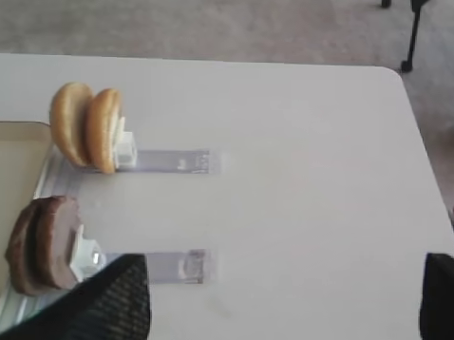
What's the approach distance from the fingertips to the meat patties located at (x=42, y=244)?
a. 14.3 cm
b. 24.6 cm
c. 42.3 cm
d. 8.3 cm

b.

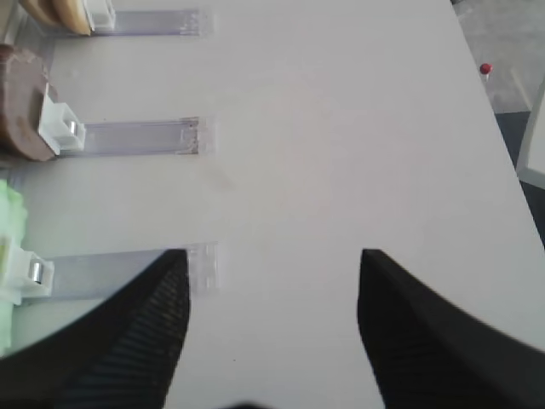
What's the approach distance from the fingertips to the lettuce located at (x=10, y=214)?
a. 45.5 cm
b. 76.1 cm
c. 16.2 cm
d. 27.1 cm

c.

